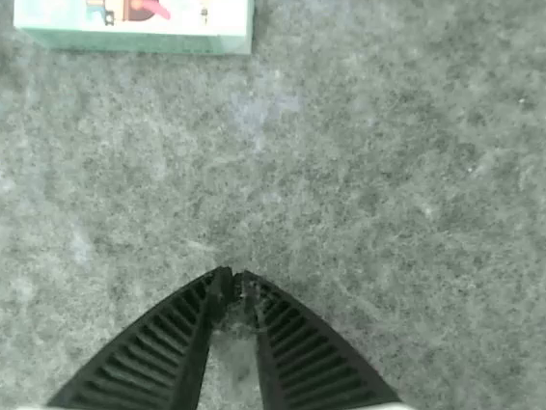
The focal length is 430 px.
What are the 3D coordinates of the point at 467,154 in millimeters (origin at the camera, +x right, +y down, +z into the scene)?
(54, -14, 123)

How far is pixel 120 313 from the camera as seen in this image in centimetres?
12.4

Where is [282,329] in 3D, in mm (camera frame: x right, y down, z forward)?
(2, 29, 102)

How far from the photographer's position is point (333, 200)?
12.3 cm

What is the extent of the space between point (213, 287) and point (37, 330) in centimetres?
5.6

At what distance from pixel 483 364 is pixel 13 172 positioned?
144mm

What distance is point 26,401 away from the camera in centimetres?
12.5

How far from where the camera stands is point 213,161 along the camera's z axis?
124mm

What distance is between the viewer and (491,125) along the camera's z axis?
12.3 cm

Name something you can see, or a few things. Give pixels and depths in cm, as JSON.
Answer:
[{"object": "green box", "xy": [133, 9], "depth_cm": 10.9}]

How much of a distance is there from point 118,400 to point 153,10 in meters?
0.09

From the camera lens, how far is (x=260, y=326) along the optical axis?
0.10 meters

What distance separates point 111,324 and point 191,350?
0.04 meters

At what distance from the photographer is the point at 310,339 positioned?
98 millimetres

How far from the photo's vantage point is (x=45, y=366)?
0.409ft
